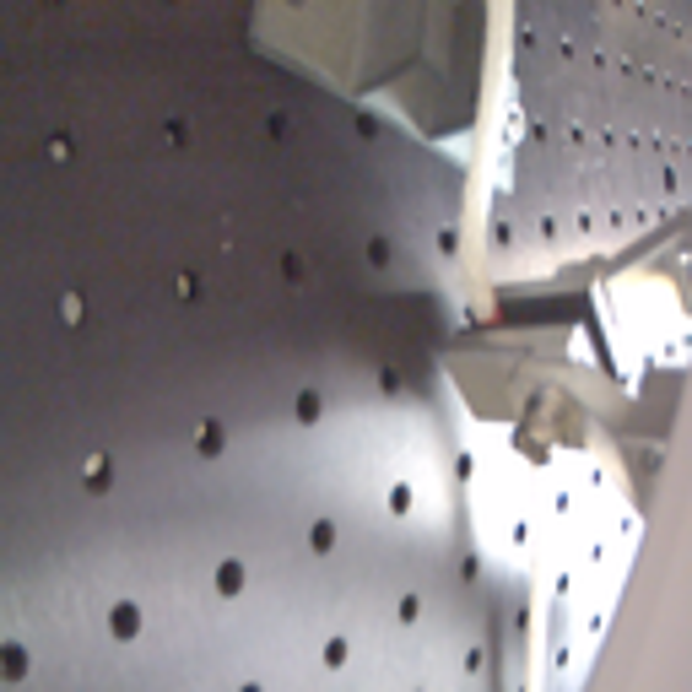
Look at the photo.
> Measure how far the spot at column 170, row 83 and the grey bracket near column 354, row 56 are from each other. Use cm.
Somewhere around 4.5 cm.
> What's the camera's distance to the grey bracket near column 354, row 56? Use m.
Roughly 0.130 m.
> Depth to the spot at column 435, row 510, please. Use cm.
The camera is 15.4 cm from the spot at column 435, row 510.
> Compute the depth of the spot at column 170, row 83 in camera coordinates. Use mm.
It's 109 mm away.
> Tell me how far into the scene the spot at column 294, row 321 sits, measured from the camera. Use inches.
Maybe 5.0 in.
